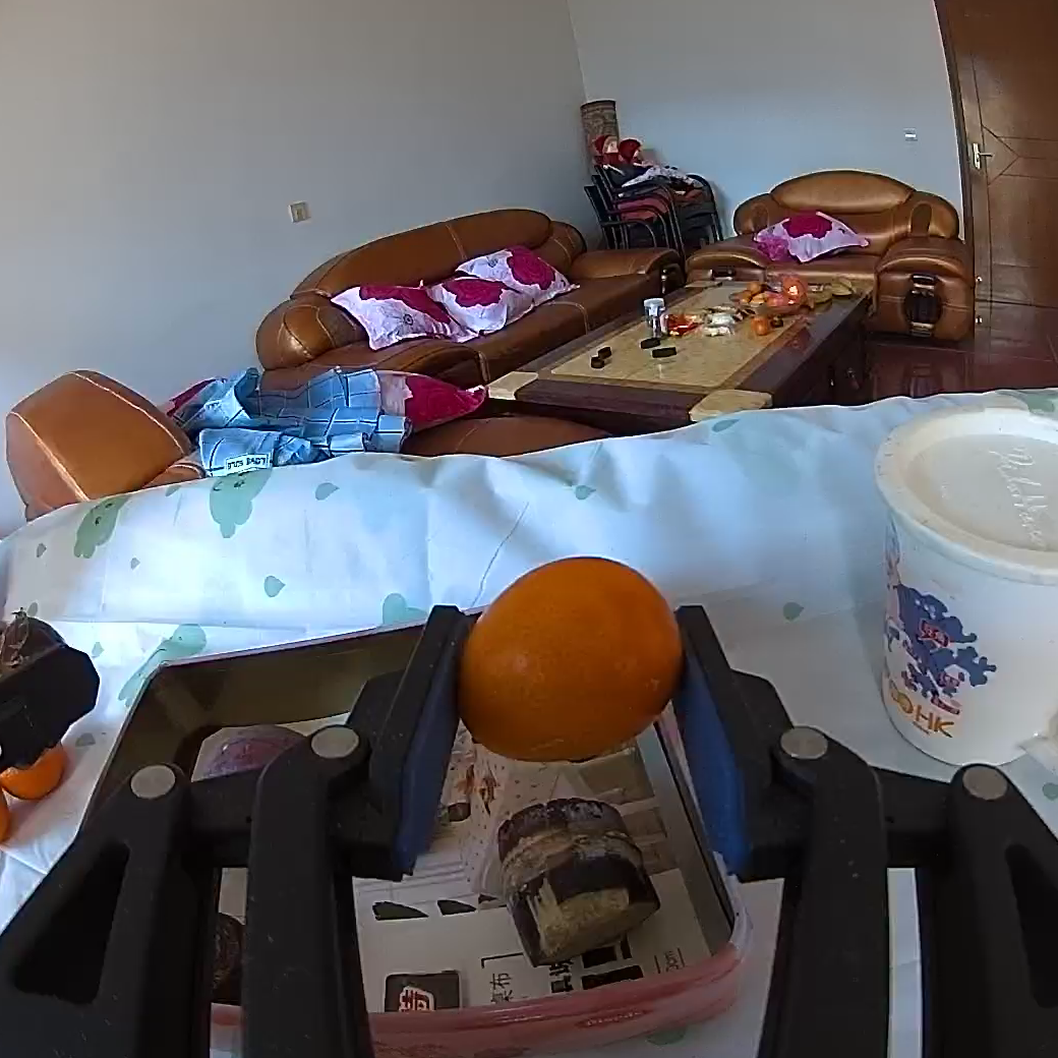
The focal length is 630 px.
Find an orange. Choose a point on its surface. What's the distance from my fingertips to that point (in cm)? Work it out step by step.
Where the fingertips would meet: at (567, 634), depth: about 12.9 cm
Orange: at (569, 662), depth: about 9.5 cm
Forward = object depth - fingertip depth = 9.5 - 12.9 = -3.4 cm
Right of the fingertips: about 0.0 cm
Down from the fingertips: about -0.5 cm
Straight-line distance = sqrt(forward^2 + right^2 + down^2) = sqrt((-3.4)^2 + 0.0^2 + (-0.5)^2) = 3.4 cm
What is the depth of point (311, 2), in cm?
235.6
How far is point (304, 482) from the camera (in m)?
0.321
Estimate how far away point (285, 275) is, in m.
2.595
